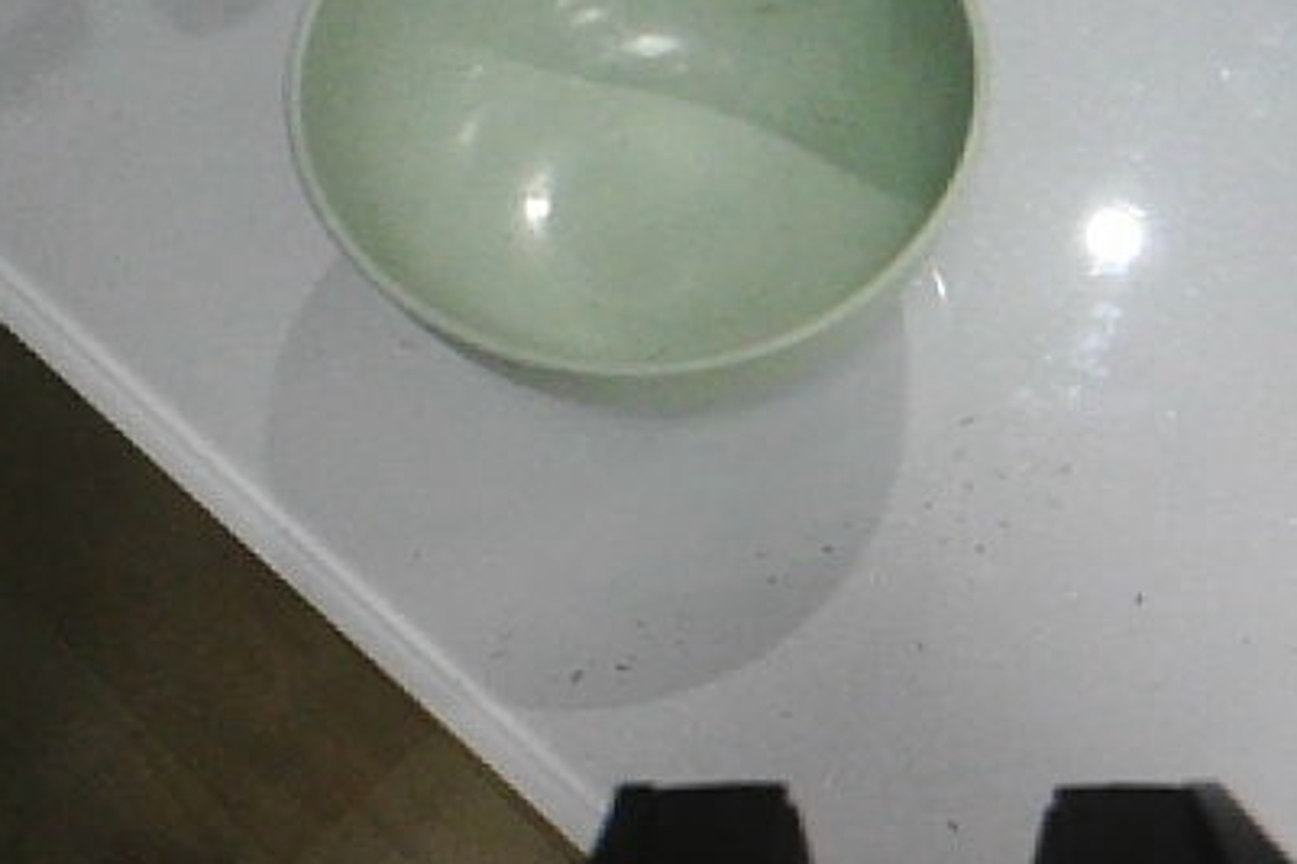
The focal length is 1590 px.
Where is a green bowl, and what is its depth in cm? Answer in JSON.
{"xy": [632, 76], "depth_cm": 36.7}
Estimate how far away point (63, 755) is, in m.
1.028
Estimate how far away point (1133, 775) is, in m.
0.321
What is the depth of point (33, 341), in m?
0.349
